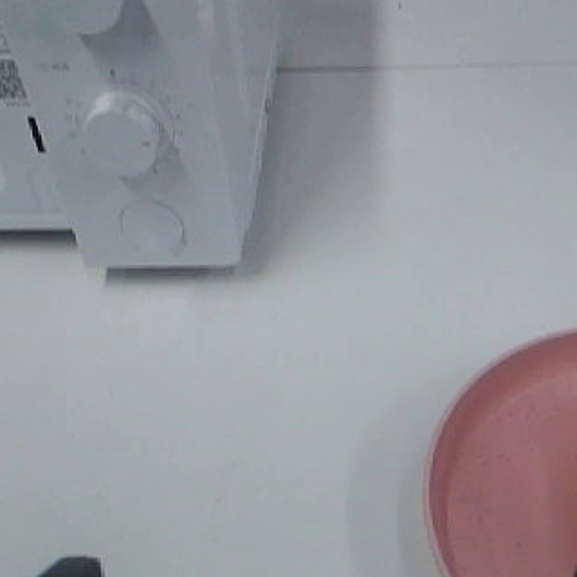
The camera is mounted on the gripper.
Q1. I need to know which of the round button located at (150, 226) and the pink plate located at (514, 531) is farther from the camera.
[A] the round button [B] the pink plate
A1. A

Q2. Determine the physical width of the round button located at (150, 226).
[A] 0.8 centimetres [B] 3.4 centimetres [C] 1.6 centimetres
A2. B

